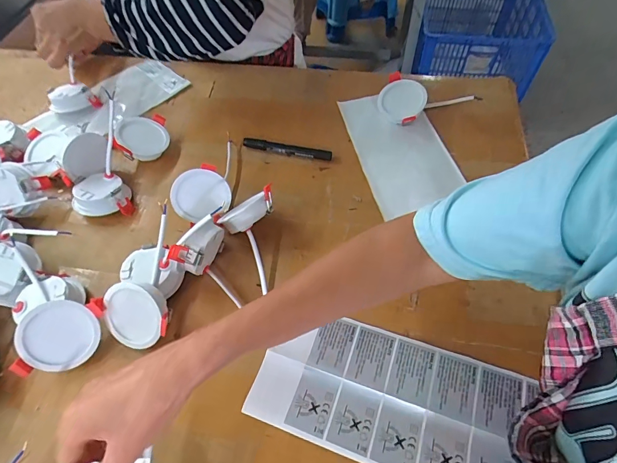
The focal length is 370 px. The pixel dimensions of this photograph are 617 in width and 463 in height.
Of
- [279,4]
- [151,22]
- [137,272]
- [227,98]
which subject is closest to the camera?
[137,272]

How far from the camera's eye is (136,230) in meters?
0.497

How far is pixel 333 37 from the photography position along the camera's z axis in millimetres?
2360

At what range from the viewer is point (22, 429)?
1.207 feet

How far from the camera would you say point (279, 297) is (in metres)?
0.293

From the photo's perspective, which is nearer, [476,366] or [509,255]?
[509,255]

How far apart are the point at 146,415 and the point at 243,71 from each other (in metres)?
0.596

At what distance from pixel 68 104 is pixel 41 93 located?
96mm

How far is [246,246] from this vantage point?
18.47 inches

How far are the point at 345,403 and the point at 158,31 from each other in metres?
0.524

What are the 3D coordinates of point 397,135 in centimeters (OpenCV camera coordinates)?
(13.5, -14.6, 56.8)

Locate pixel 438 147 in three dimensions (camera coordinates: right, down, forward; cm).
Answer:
(19.6, -12.6, 56.5)

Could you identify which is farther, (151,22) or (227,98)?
(227,98)

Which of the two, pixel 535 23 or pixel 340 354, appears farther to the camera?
pixel 535 23

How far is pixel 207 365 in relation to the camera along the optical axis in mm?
259

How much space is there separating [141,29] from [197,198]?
256 mm

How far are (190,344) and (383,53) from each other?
190.6 centimetres

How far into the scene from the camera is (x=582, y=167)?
0.717ft

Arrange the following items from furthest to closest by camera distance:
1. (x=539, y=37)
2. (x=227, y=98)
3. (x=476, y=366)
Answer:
(x=539, y=37), (x=227, y=98), (x=476, y=366)

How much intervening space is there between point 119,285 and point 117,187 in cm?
17.4

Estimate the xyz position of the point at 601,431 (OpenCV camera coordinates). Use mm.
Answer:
(194, 132, 247)

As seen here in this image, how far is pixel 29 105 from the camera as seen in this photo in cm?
65.1

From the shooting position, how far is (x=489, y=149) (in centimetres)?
55.3
